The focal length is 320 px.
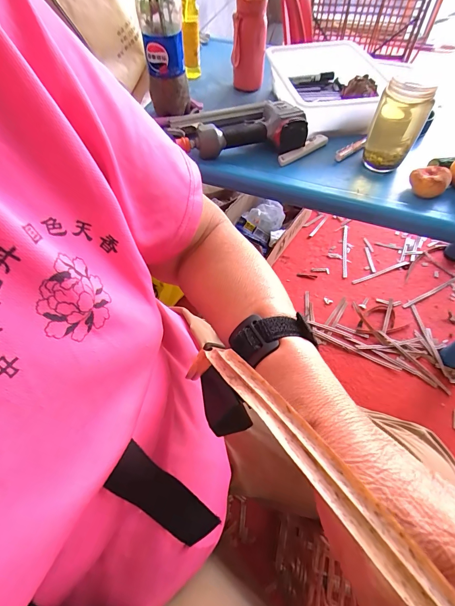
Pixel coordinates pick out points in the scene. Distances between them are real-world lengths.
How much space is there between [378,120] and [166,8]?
0.40 metres

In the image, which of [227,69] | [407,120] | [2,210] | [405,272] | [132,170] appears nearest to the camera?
[2,210]

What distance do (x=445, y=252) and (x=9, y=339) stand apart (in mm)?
1244

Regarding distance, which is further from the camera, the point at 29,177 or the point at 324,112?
the point at 324,112

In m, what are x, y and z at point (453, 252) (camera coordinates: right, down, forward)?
(0.738, -0.168, 1.053)

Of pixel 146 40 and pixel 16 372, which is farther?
pixel 146 40

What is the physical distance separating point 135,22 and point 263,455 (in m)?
0.76

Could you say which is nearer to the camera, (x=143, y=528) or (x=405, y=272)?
(x=143, y=528)

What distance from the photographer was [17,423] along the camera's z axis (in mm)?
160

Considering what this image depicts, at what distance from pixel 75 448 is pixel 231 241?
19.9 centimetres

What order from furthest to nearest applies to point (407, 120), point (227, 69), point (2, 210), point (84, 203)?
point (227, 69) → point (407, 120) → point (84, 203) → point (2, 210)

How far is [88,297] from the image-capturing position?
185mm

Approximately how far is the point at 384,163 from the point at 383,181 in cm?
3.0

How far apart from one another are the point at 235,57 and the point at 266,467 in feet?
2.38

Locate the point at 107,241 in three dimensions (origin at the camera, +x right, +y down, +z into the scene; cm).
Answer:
(-7.6, -3.9, 20.2)

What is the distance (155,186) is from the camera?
23.4 centimetres

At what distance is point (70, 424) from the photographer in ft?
0.59

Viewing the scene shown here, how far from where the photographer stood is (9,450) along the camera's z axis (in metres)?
0.16

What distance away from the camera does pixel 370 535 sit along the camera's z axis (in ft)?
0.28

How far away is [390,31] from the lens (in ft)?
4.94

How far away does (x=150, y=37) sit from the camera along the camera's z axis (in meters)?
0.52

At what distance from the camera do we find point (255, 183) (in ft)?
1.79

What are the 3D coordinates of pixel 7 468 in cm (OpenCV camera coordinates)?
(-10.8, 8.1, 15.7)
